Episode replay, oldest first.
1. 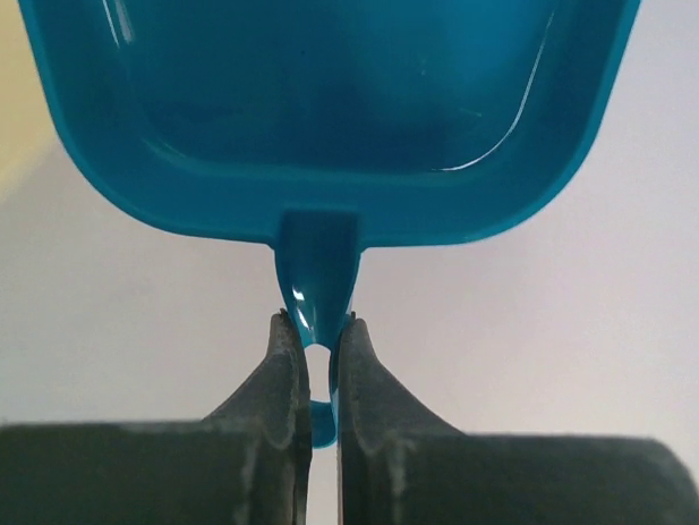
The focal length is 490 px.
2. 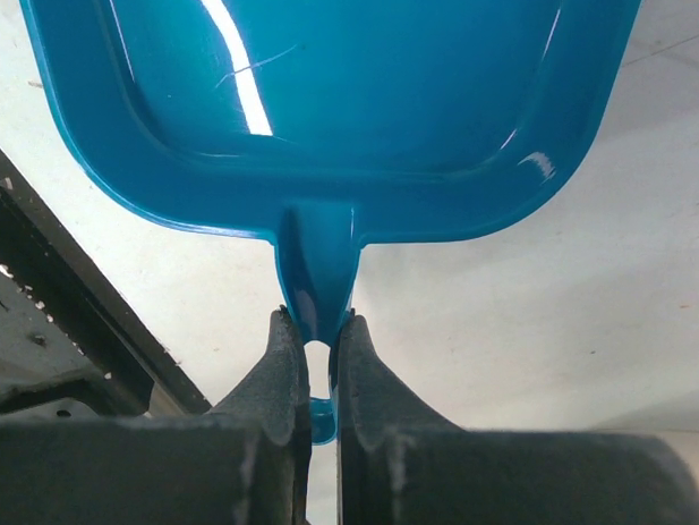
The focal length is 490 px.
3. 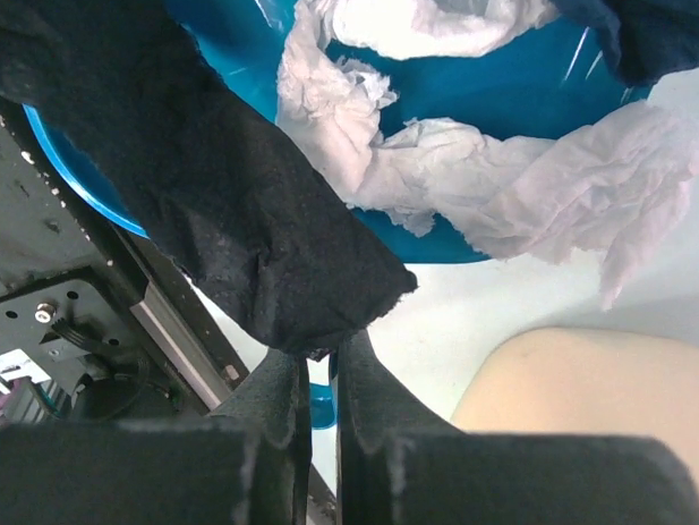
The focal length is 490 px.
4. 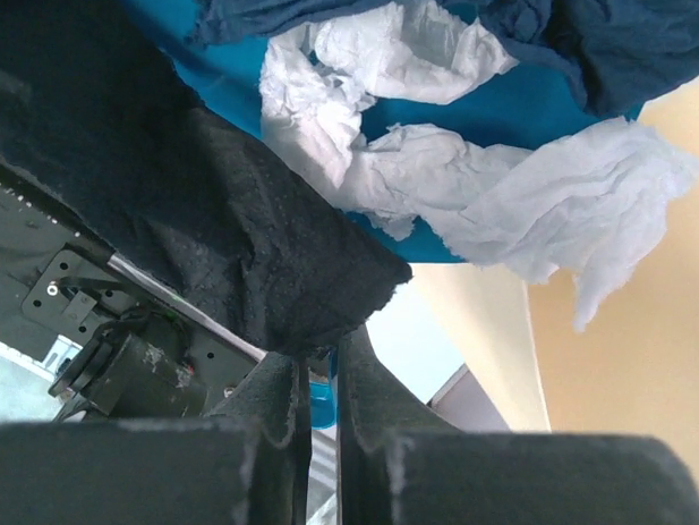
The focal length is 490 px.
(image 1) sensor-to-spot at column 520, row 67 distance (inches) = 5.0
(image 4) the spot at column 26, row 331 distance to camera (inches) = 15.5
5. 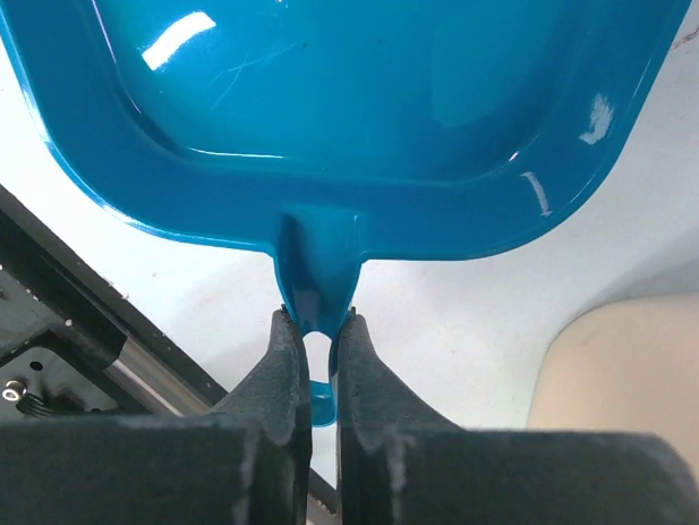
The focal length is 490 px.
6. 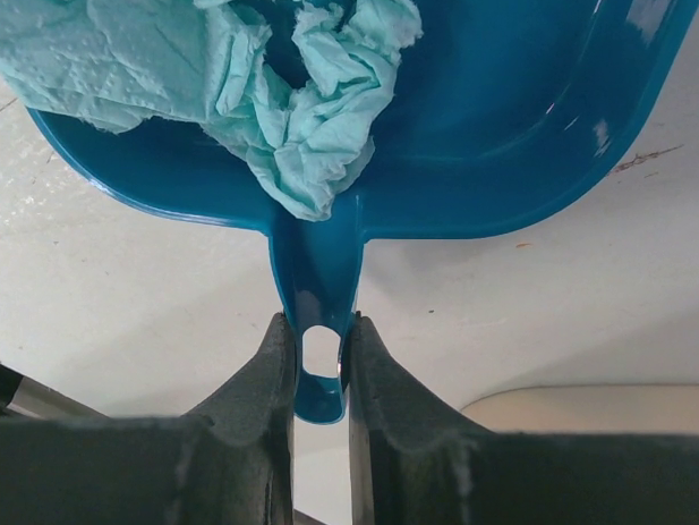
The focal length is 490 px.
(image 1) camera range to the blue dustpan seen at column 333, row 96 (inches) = 5.1
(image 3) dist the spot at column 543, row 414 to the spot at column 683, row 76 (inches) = 7.4
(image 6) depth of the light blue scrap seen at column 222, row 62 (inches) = 3.5
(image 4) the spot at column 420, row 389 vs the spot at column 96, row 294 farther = spot at column 420, row 389
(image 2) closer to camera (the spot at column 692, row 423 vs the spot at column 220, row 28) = spot at column 220, row 28
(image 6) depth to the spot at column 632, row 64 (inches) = 3.5
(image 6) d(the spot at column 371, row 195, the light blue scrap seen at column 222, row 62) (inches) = 1.6
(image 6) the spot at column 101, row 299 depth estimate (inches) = 7.4
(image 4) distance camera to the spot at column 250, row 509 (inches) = 1.3
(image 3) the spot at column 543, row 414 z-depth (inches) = 11.3
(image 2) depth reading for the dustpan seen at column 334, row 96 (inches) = 5.4
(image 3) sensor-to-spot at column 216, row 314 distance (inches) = 11.8
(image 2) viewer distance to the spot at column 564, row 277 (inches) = 8.3
